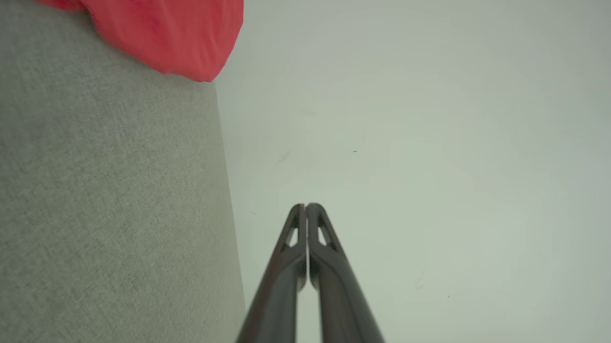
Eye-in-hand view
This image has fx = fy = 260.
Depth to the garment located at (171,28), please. The depth of the garment located at (171,28) is 17.8cm.
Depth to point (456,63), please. The depth of point (456,63) is 54.5cm.
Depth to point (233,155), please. The depth of point (233,155) is 61.2cm.
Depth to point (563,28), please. The depth of point (563,28) is 52.3cm.
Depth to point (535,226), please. The depth of point (535,226) is 71.7cm.
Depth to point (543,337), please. The depth of point (543,337) is 91.4cm.
